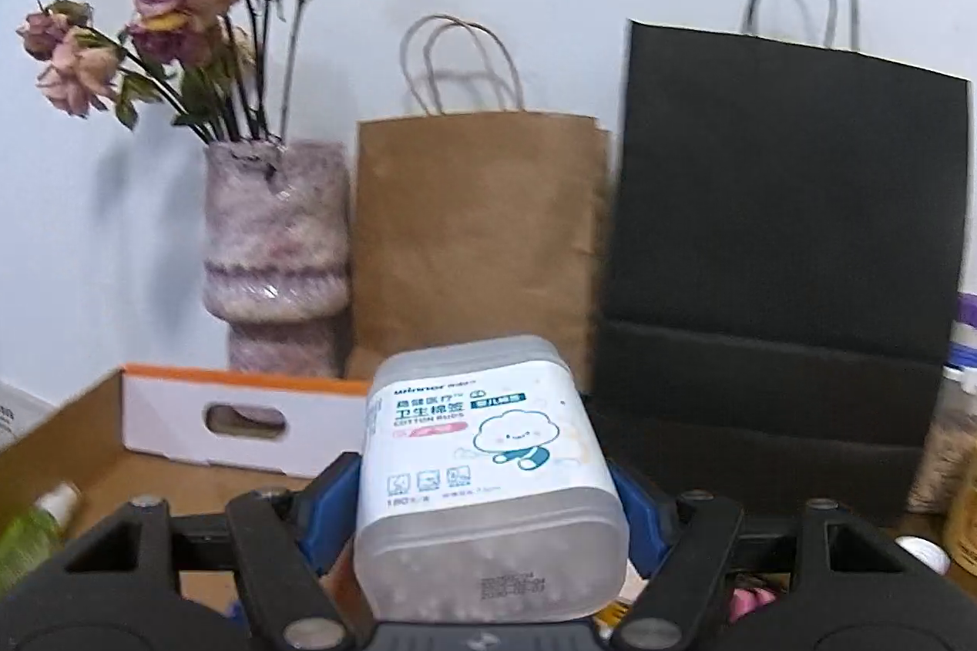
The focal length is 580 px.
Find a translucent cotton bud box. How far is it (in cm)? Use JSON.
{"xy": [488, 468], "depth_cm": 10.9}
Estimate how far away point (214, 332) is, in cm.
61.6
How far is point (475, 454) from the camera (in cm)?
11.4
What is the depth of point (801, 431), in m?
0.345
